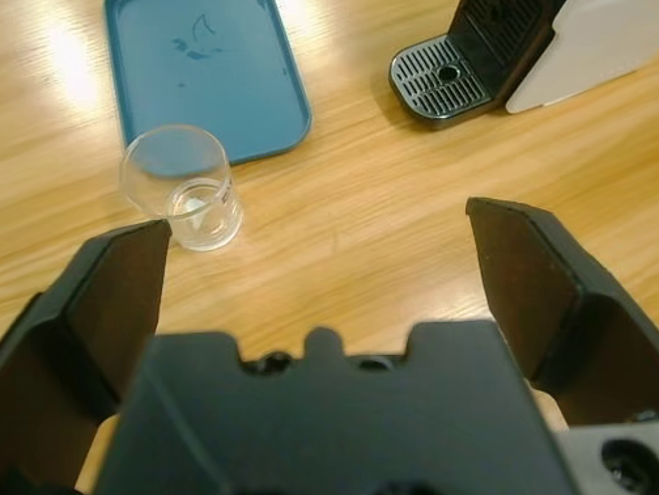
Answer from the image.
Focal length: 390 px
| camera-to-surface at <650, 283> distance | 34 cm |
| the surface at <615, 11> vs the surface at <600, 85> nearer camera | the surface at <615, 11> |
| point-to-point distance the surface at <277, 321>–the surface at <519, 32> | 29 cm |
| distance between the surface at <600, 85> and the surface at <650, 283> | 21 cm |
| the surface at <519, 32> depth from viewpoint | 30 cm |
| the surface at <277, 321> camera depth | 31 cm |
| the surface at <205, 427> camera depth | 5 cm |
